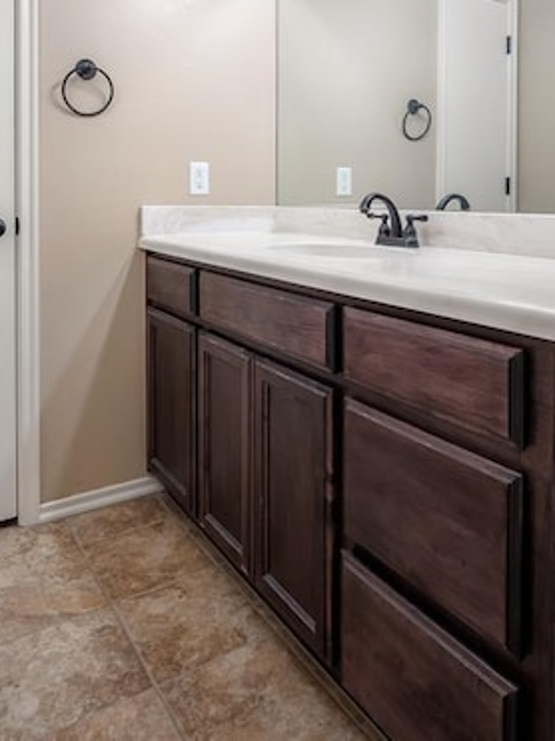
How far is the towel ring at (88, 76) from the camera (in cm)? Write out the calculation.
Edges: (87, 58), (87, 118)
Physical size ~ 18.1 cm
Apparent size = 118 - 58 = 60 px
Focal length ~ 670 px
Distance = focal length * physical size / apparent size = 670 * 18.1 / 60 = 202.1 cm
